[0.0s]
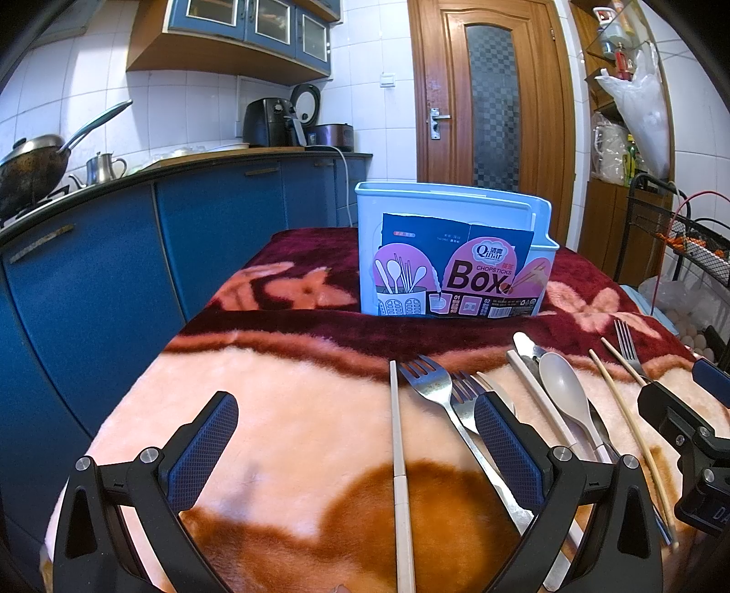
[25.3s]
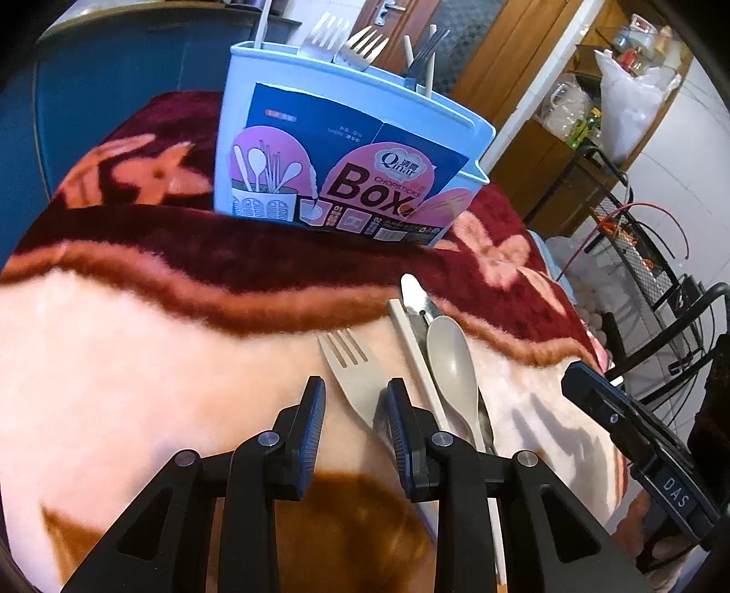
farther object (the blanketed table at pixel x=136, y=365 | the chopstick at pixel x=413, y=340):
the chopstick
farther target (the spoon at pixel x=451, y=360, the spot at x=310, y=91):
the spoon at pixel x=451, y=360
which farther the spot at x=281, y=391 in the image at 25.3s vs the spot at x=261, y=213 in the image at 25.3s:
the spot at x=261, y=213 in the image at 25.3s
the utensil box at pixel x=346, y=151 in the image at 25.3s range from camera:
12.9 centimeters
